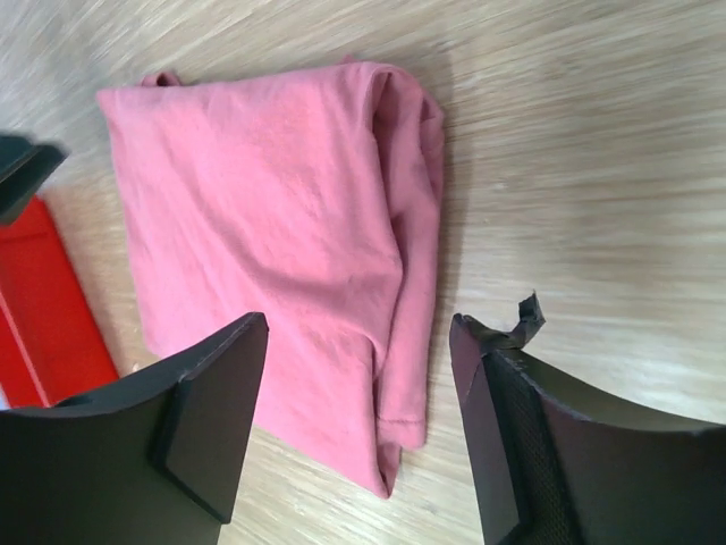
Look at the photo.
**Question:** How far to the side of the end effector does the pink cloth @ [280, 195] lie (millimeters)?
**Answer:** Left: 37 millimeters

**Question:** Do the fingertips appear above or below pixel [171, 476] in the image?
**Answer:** Above

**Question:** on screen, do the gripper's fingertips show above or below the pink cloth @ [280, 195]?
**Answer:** Below

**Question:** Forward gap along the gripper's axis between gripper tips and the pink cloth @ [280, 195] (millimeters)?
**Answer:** 78 millimeters

